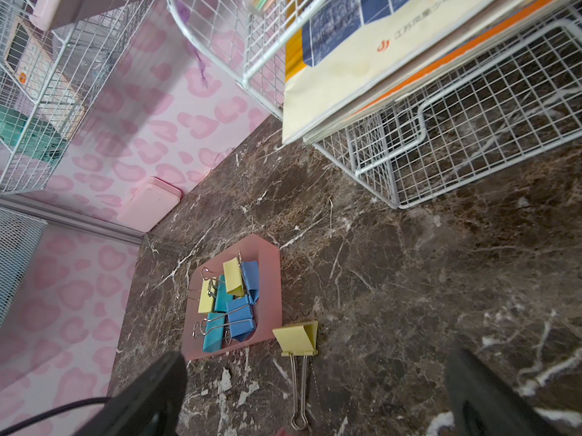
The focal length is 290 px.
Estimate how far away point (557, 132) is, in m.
0.225
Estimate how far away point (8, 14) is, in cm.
38.9
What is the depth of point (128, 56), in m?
0.495
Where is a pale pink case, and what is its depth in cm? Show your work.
Pixel: (158, 196)
Opposite edges: (135, 193), (161, 218)
Size in pixels = √((161 − 135)² + (218 − 193)²) = 36 px
Actual size ≈ 9.3 cm
Distance = focal length × actual size / size in pixels = 290 × 9.3 / 36 = 74.9 cm
